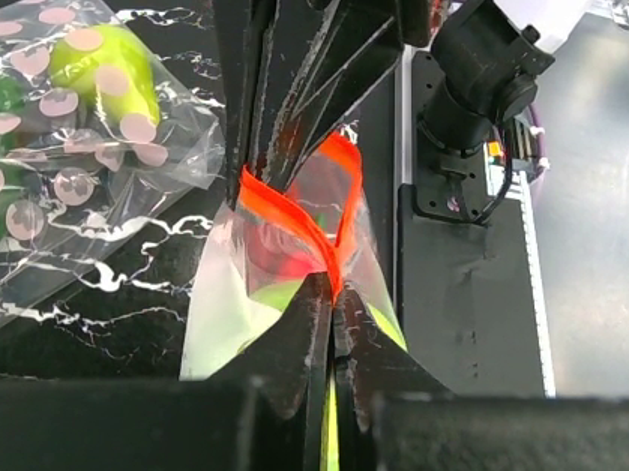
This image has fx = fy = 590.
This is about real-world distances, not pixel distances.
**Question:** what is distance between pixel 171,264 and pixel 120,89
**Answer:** 5.3 inches

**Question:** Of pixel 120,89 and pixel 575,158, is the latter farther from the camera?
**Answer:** Yes

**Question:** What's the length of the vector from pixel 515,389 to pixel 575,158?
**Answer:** 10.5 inches

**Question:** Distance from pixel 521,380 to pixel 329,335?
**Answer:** 15.6 inches

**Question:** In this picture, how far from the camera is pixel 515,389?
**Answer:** 17.8 inches

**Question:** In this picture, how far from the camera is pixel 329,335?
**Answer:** 4.2 inches

